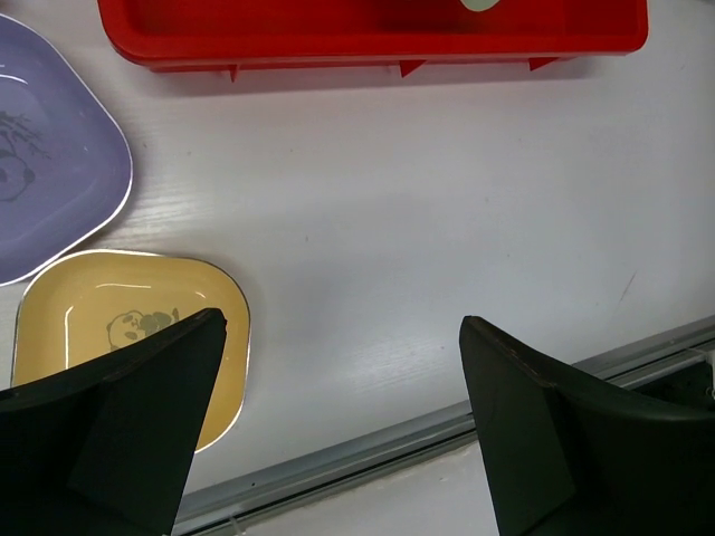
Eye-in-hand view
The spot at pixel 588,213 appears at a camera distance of 0.481 m.
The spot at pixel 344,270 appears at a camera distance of 0.380 m.
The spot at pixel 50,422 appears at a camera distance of 0.067 m.
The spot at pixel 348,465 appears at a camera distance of 0.397 m.
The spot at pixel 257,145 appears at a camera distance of 0.344 m.
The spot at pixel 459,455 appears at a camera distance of 0.434 m.
